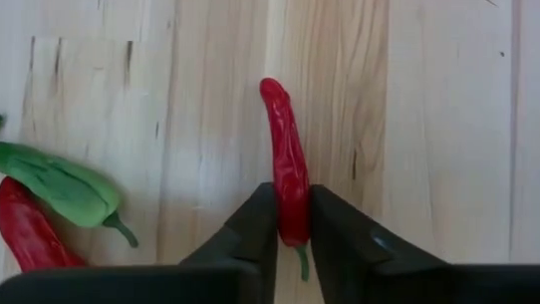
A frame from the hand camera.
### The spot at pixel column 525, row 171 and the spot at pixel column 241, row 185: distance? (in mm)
approx. 98 mm

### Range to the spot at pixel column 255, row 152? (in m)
approx. 0.113 m

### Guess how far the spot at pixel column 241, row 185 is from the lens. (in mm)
approx. 113 mm

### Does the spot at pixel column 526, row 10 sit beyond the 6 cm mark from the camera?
yep

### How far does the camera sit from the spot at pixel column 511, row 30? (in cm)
approx. 11.5 cm

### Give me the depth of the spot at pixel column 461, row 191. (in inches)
approx. 4.4 in

